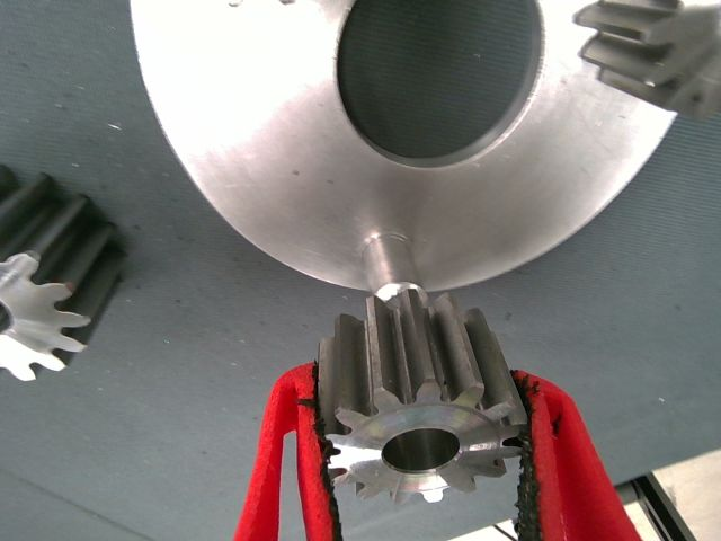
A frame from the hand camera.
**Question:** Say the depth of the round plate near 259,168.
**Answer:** 11.6 centimeters

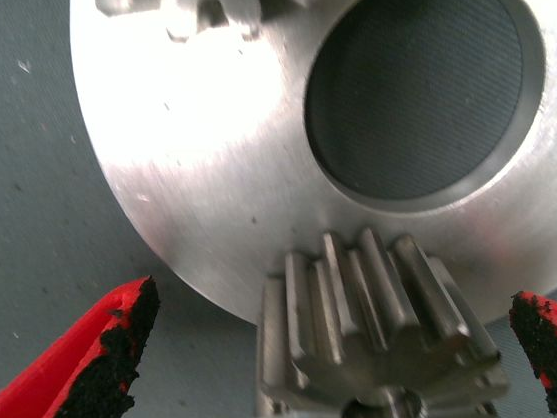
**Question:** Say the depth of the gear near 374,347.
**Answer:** 7.1 centimeters

